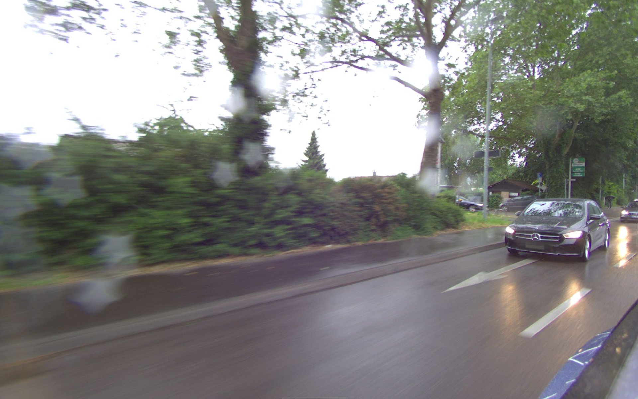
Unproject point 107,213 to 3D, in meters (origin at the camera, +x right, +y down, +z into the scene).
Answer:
(-3.82, 0.31, 6.07)

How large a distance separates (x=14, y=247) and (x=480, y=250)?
34.6ft

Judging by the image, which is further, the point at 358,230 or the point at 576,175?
the point at 576,175

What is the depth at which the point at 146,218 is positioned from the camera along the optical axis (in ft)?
19.7

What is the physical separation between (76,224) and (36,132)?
1.78 m

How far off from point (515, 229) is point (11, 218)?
11.0m

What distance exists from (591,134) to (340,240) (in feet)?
110

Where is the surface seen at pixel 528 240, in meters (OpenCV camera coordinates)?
(5.48, 1.09, 8.44)

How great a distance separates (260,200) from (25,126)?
4.58 metres

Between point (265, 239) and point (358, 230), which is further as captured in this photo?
point (358, 230)

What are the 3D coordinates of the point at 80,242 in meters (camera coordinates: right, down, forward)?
(-3.97, 0.76, 5.60)

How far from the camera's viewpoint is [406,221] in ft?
39.1

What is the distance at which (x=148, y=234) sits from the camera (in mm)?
6071

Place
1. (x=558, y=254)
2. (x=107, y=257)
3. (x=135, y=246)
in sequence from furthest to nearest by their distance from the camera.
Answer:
(x=558, y=254)
(x=135, y=246)
(x=107, y=257)

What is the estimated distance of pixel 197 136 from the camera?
22.7 ft

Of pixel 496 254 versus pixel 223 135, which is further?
pixel 496 254

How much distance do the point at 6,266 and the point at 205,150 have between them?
3692 millimetres

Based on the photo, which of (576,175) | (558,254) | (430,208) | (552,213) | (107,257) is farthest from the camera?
(576,175)

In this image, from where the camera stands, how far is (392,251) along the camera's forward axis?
10803 mm

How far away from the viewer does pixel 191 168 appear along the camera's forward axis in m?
7.04

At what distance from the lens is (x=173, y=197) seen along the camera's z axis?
6.18 m

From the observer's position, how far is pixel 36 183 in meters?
5.57

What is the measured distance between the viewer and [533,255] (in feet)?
27.2
